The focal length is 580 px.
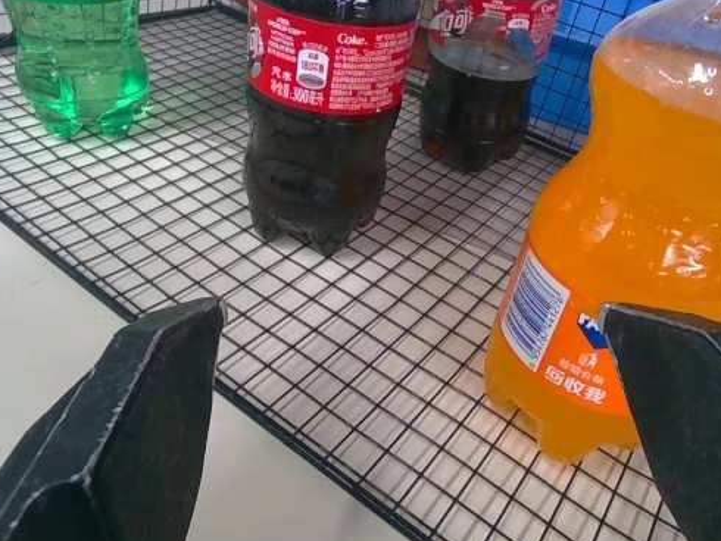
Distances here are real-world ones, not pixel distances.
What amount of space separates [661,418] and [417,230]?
0.205 metres

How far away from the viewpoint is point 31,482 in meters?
0.057

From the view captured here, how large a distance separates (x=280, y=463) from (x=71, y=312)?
0.319 feet

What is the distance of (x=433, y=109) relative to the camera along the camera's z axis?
1.071ft

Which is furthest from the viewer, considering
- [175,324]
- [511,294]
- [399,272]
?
[399,272]

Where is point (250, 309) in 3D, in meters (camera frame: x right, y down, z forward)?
(-0.042, 0.015, 0.225)

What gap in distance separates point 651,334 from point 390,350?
139 mm

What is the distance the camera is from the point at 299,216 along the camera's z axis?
241 mm

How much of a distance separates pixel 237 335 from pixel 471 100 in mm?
184

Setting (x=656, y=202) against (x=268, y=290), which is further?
(x=268, y=290)

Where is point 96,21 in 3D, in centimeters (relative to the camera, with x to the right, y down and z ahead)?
(-12.3, -11.6, 26.7)

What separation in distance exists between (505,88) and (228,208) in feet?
0.523

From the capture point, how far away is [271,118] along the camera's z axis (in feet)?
0.726

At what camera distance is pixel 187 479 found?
0.265 feet

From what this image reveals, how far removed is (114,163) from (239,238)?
0.086 metres

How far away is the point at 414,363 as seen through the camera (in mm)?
216

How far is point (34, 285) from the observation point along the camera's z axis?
218mm

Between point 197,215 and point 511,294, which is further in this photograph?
point 197,215

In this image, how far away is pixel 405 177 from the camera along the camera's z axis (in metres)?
0.320

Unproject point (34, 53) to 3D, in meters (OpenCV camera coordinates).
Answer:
(-0.154, -0.103, 0.271)

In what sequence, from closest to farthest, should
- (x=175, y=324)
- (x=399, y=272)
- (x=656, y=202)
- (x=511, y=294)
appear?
(x=175, y=324)
(x=656, y=202)
(x=511, y=294)
(x=399, y=272)

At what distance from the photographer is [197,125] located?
330 mm
